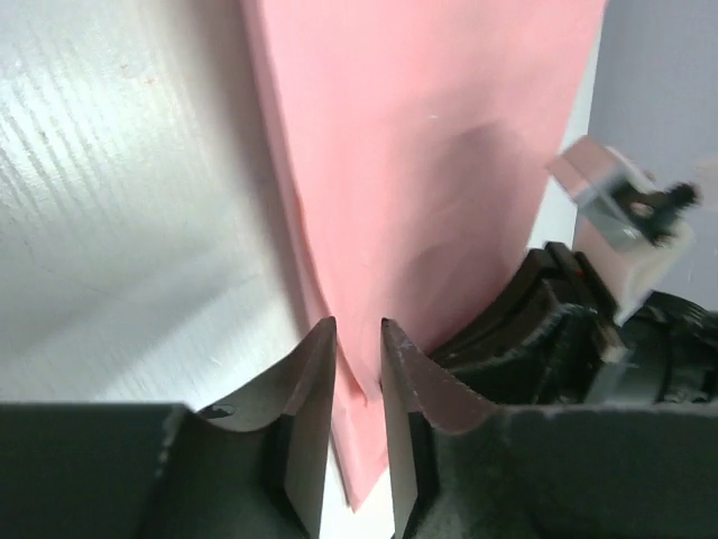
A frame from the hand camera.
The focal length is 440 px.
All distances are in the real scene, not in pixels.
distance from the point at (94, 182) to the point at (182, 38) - 5 cm
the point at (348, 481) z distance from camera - 25 cm
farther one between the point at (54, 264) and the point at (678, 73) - The point at (678, 73)
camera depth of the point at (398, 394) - 9 cm
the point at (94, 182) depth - 12 cm
